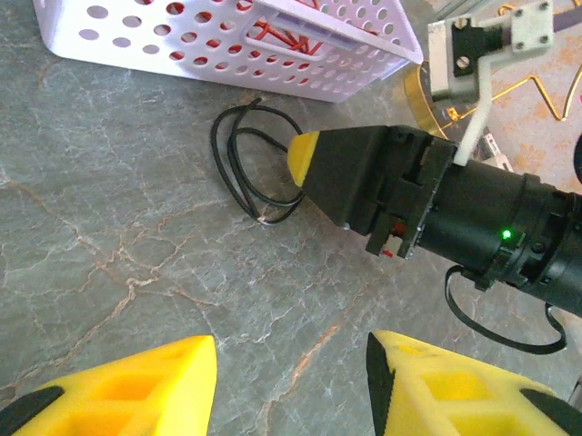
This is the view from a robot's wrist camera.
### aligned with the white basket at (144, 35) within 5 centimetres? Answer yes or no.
No.

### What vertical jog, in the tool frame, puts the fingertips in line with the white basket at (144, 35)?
Up by 7.7 centimetres.

